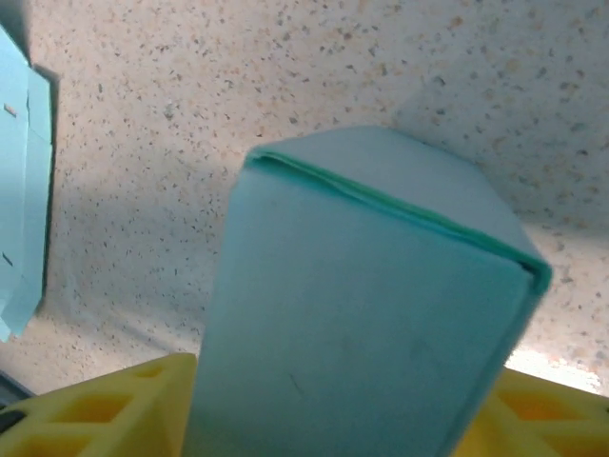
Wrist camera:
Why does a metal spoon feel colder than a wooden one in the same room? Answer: Metal conducts heat away from your hand faster than wood does.
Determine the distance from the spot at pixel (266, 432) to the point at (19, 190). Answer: 13.8 inches
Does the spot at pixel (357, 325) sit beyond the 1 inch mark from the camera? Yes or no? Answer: yes
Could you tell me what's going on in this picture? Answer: A pale blue box-like object sits near yellow gripper fingers above a speckled surface, with another light blue piece at the left edge.
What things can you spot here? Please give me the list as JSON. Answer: ["pale blue box-like object", "light blue flat piece", "yellow gripper fingers", "speckled surface"]
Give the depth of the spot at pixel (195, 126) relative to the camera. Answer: 7.8 inches
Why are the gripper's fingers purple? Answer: They're actually yellow.
